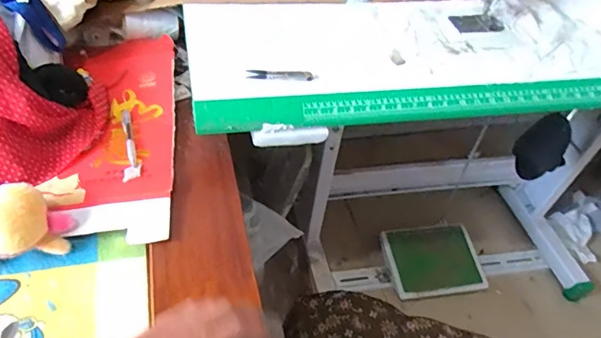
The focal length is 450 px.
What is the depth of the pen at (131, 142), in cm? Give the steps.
Opposite edges: (124, 110), (134, 167)
Real size across the line of sight ~ 8.9 cm
Size in pixels = sqrt((134 - 124)**2 + (167 - 110)**2) = 58 px
Depth = focal length * real size / size in pixels = 450 * 8.9 / 58 = 69.1 cm
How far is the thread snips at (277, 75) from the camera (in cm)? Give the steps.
Opposite edges: (247, 74), (316, 76)
Real size across the line of sight ~ 10.5 cm
Size in pixels = sqrt((316 - 247)**2 + (76 - 74)**2) = 69 px
Depth = focal length * real size / size in pixels = 450 * 10.5 / 69 = 68.5 cm
